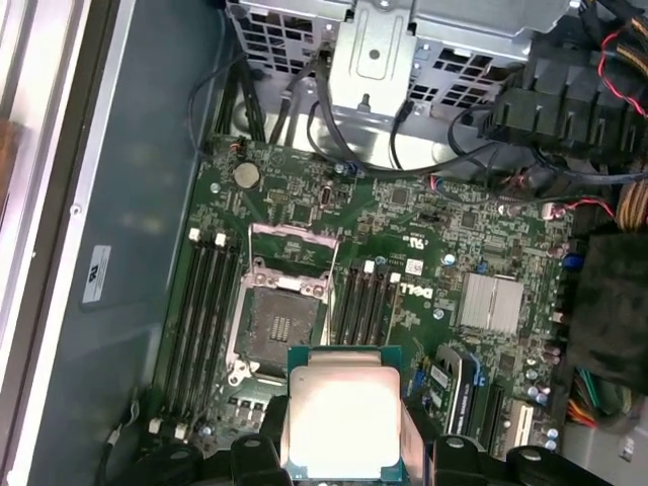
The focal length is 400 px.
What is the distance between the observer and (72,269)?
0.170 meters

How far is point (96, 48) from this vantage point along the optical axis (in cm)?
17.2

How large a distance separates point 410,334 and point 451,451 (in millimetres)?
219

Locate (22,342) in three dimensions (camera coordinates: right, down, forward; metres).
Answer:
(-0.127, 0.040, 0.167)

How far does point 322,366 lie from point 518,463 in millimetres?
74

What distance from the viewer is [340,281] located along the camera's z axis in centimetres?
32.0

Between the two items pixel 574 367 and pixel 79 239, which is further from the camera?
pixel 574 367

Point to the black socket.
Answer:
(278, 324)

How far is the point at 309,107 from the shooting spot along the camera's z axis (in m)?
0.340

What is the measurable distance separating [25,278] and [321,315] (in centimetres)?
19.9

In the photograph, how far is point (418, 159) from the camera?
338 mm

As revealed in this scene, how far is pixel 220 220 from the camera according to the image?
322 millimetres

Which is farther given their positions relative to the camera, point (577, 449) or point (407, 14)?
point (577, 449)

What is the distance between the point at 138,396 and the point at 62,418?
0.358ft

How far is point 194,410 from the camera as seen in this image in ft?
1.028

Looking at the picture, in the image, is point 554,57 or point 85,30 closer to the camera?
point 85,30

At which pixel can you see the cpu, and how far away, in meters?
(343, 415), 0.151 meters

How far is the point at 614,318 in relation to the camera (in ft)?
0.839

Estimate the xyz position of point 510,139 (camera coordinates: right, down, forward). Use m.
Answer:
(0.127, -0.074, 0.270)
